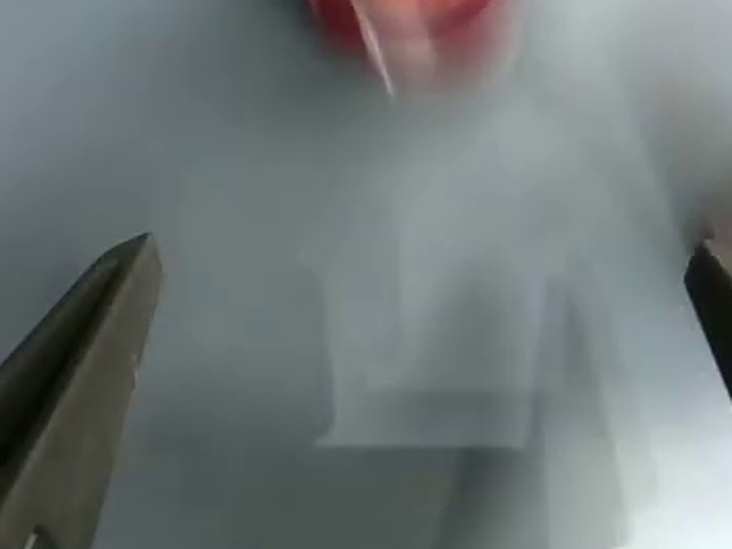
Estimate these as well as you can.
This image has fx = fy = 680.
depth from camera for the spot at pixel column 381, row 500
Somewhere near 147 millimeters.
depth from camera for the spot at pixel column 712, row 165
Somewhere near 184 millimeters.
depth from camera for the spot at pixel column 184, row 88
Somewhere near 203 millimeters.
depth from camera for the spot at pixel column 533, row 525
Somewhere near 143 millimeters.
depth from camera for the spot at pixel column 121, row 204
Somewhere near 185 millimeters.
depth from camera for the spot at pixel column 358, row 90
Somewhere near 200 millimeters.
